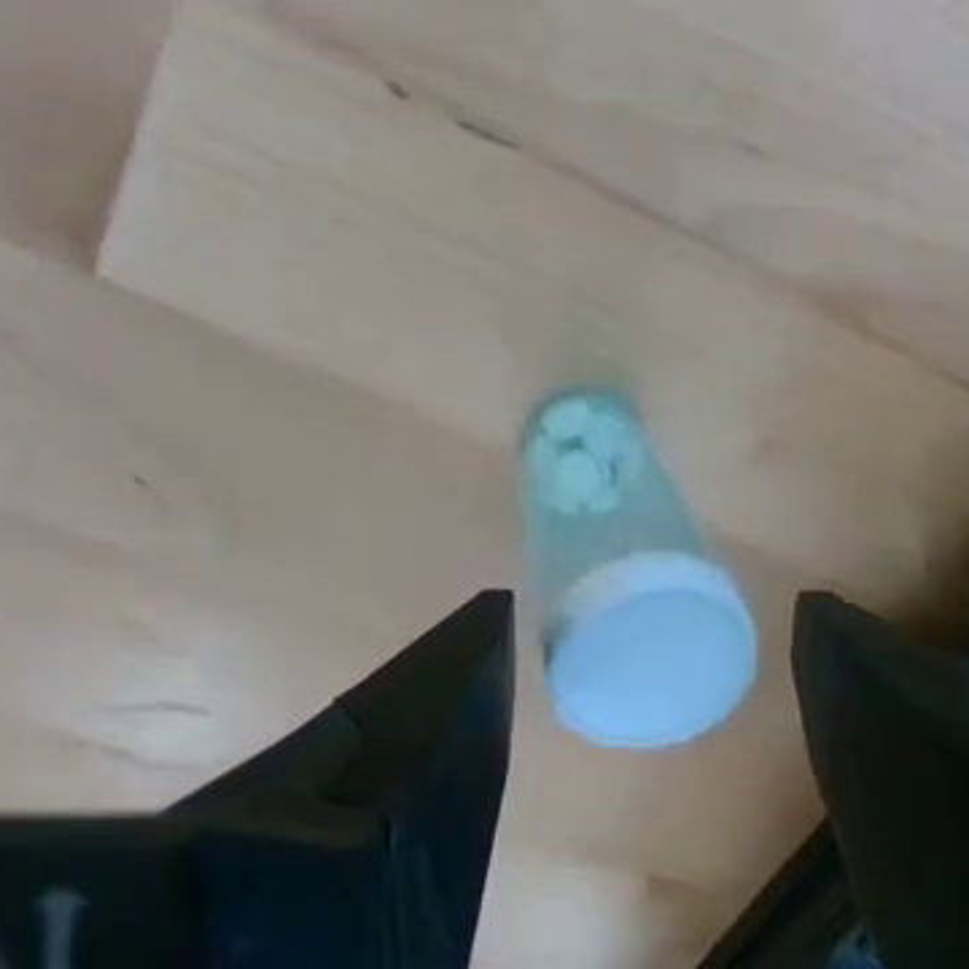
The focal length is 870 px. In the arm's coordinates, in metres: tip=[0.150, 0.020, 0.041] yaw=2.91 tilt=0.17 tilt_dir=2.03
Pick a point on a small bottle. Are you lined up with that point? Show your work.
Small bottle: pixel (650, 623)
Going straight down, the gripper lands at: (671, 624)
Offset right in the picture ≈ -0.004 m
Offset up in the picture ≈ 0.005 m
Picture right, in the arm's axes = (cos(yaw), sin(yaw)) = (cos(2.91), sin(2.91)) = (-0.973, 0.230)
Picture up, in the arm's axes = (-sin(yaw), cos(yaw)) = (-0.230, -0.973)
Move = offset right × picture right + offset up × picture up = -0.004 × (-0.973, 0.230) + 0.005 × (-0.230, -0.973) = (0.003, -0.006) m
Goal = tip + move = (0.150, 0.020) + (0.003, -0.006) = (0.153, 0.014) m
Distance to move = √(0.003² + (-0.006)²) = 0.007 m
Lined up (within 0.02 m)? 0.007 < 0.02, so yes
